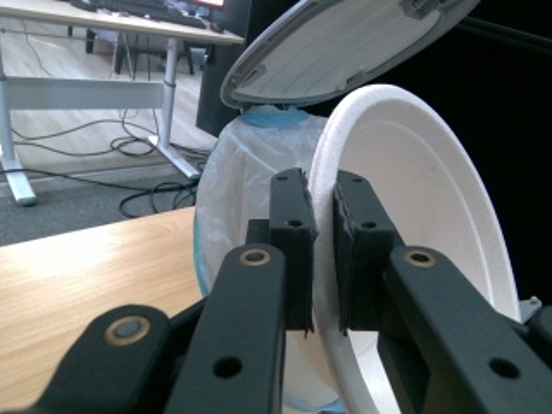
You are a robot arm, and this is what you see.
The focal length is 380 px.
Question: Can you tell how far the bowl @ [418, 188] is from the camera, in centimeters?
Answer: It's 21 cm away.

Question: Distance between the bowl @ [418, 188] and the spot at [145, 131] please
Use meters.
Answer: Close to 2.43 m.

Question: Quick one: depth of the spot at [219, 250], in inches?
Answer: The camera is 13 in from the spot at [219, 250].

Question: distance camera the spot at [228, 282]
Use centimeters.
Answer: The spot at [228, 282] sits about 7 cm away.

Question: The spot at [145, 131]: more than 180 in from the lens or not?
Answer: No.

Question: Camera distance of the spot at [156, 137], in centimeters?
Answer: The depth is 236 cm.

